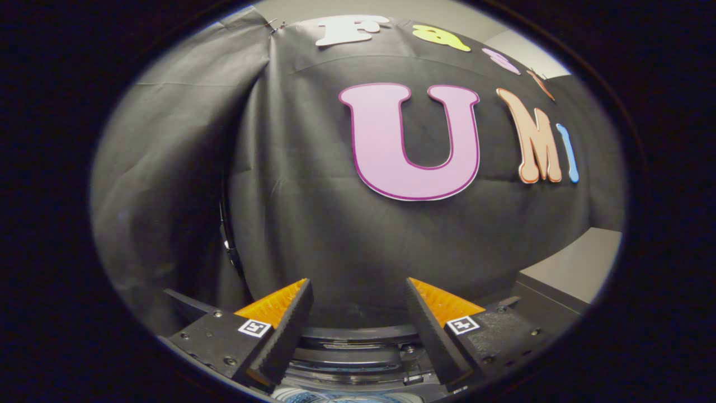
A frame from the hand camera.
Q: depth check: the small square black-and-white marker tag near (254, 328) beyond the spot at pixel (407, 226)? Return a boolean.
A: false
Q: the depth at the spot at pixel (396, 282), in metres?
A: 0.288 m
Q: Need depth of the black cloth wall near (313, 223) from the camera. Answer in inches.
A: 11.0 in
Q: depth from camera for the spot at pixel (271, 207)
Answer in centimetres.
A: 27.6 cm
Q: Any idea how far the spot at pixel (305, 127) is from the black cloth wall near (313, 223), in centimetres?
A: 18.4 cm
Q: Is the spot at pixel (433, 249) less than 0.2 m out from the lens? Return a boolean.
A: false
